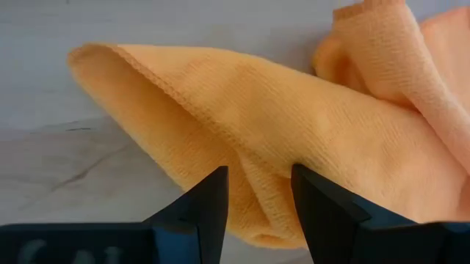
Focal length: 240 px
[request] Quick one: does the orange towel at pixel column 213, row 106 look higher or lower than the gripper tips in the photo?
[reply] higher
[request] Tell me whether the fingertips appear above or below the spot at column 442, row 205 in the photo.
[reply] above
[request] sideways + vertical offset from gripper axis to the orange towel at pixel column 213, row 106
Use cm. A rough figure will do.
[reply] 2 cm left / 3 cm up
